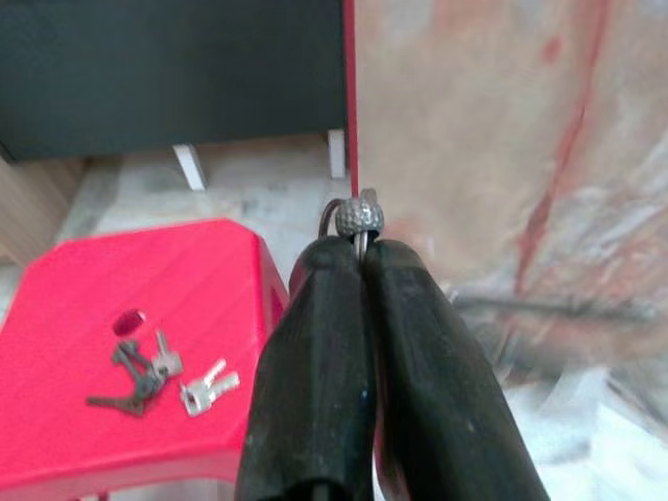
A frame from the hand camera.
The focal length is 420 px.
Query: Check whether the small metal hook at pixel x=358, y=216 lies at a greater depth than pixel x=78, y=461. Yes or no?
Result: no
Query: Work out how far pixel x=237, y=282 is from the small metal hook at pixel x=358, y=216. In inches, please. Roughly is fine. Leave out the unit.
Result: 14
Query: What's the depth of pixel x=514, y=40 in this frame (inches)? Roughly is fine. Leave out the unit.
Result: 8
Query: From this vantage point, how far off is pixel x=237, y=282 (inches)? Roughly is fine. Leave out the unit.
Result: 17
Query: distance from camera to pixel x=396, y=82 (inches)? Roughly is fine. Leave out the unit.
Result: 8
Query: Please report the distance between the lens and pixel x=652, y=206. In inches, please. Roughly is fine. Leave out the unit.
Result: 13
Query: how far apart pixel x=514, y=40 and pixel x=396, y=82
In inches, please. Roughly is fine. Leave out the unit.
Result: 2
